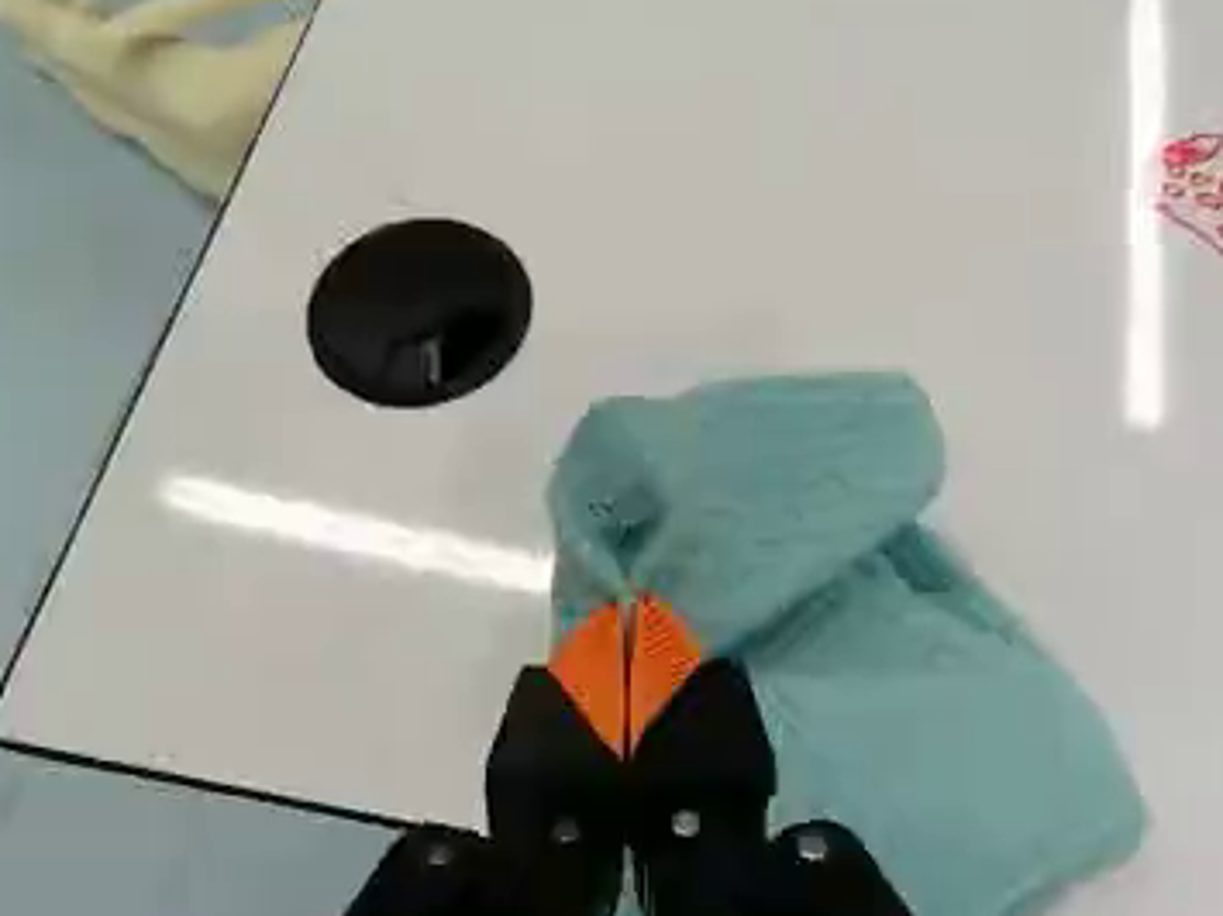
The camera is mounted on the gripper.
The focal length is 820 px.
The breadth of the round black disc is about 3.5 inches.
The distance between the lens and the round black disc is 12.8 inches.
